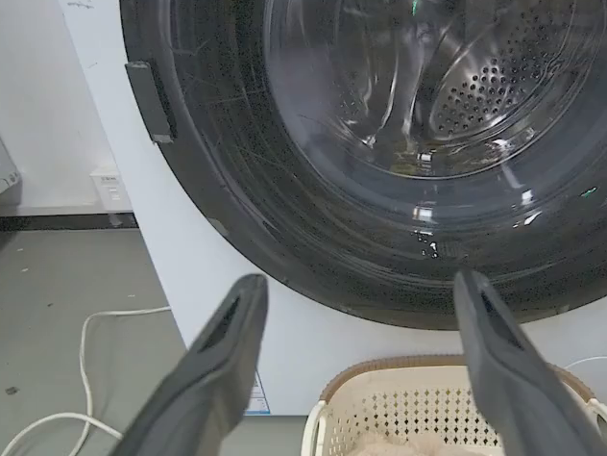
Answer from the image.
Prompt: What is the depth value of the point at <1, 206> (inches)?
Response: The depth is 49.3 inches.

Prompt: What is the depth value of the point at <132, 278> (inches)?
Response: The depth is 40.9 inches.

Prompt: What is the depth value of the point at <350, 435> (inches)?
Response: The depth is 21.0 inches.

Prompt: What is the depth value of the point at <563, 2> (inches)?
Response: The depth is 14.0 inches.

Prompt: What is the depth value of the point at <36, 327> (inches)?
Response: The depth is 37.4 inches.

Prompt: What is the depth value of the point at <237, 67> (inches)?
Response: The depth is 15.4 inches.

